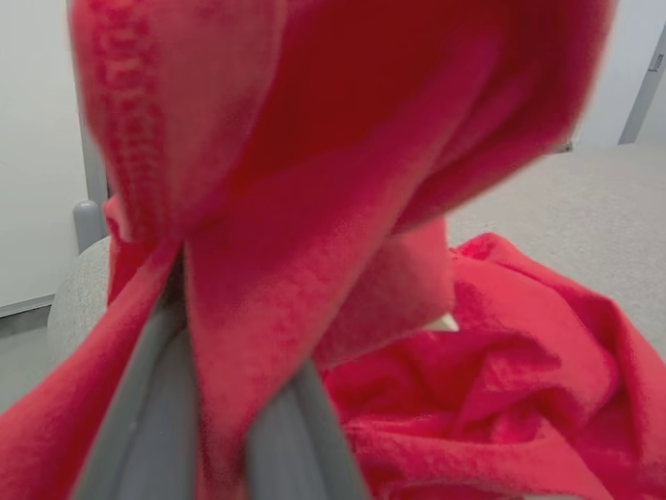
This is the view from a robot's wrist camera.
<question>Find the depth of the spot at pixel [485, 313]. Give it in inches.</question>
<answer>8.5 inches.</answer>
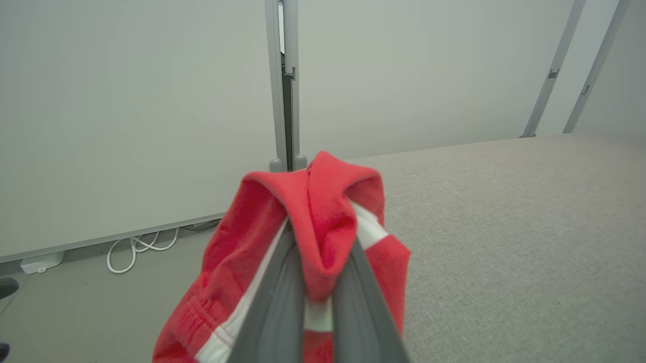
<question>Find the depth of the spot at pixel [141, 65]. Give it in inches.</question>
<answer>21.3 inches.</answer>
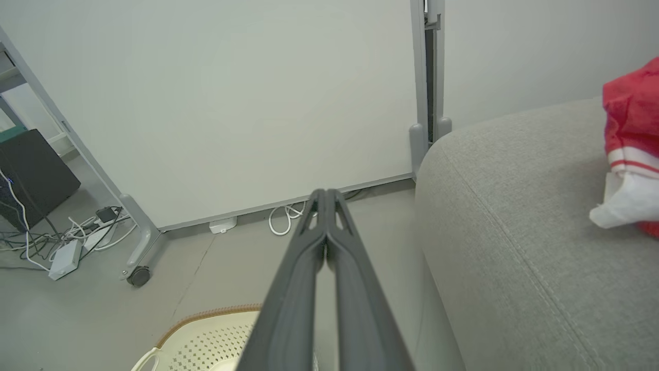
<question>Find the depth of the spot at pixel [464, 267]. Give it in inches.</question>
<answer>11.8 inches.</answer>
